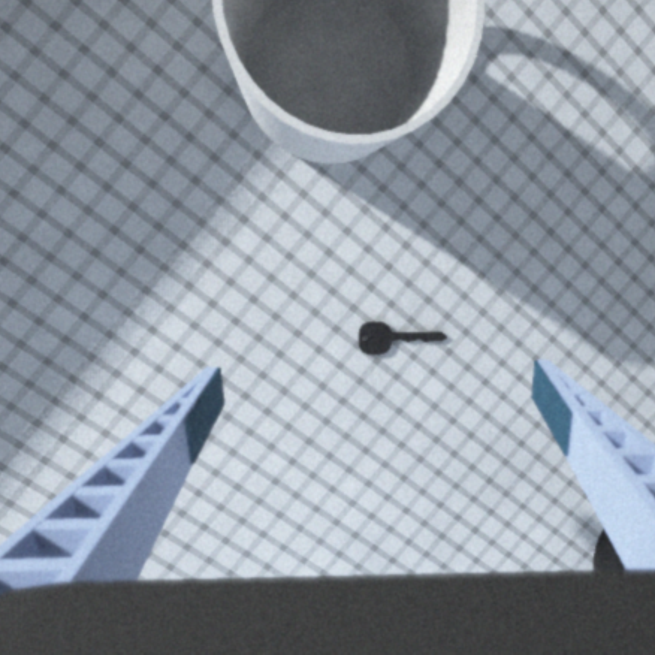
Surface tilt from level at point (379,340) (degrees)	0
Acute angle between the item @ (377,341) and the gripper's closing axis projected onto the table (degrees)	3
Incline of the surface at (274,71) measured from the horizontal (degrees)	0
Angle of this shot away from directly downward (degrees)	14
